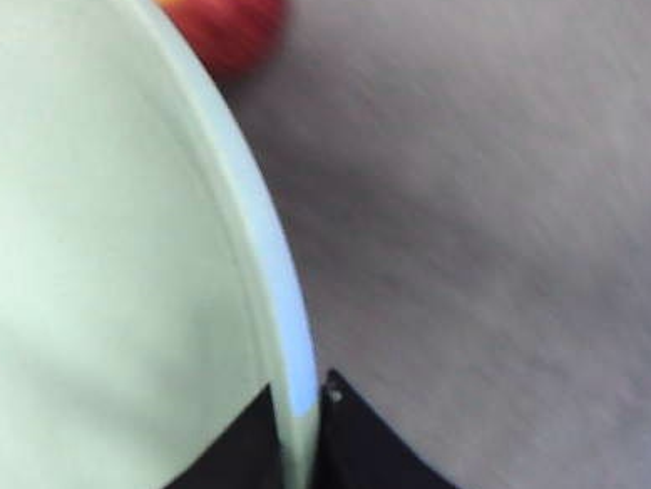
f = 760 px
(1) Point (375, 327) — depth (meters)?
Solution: About 0.317m from the camera.
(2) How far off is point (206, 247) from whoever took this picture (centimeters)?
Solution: Around 14.4cm.
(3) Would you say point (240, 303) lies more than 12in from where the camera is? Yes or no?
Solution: No
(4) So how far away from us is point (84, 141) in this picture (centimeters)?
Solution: Somewhere near 15.9cm.
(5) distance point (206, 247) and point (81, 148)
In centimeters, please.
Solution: It's about 4.0cm.
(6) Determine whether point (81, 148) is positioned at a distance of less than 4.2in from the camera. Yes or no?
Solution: No
